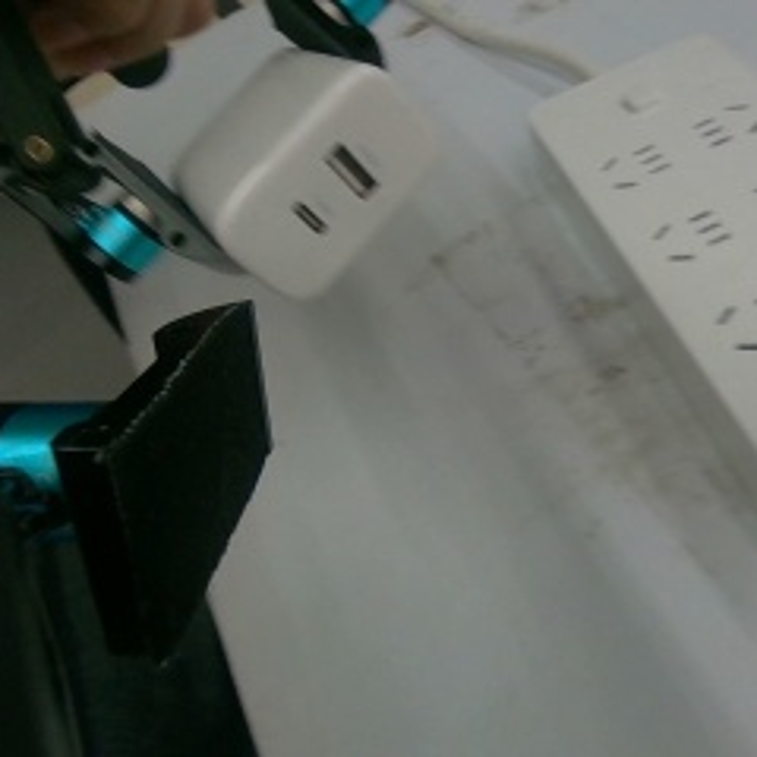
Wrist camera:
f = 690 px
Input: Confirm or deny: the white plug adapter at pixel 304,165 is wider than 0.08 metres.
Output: no
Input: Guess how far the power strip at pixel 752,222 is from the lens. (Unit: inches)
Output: 9.1 inches
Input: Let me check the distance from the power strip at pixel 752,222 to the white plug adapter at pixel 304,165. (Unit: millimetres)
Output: 161 millimetres
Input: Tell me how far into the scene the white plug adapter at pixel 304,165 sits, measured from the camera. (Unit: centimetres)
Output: 13.1 centimetres
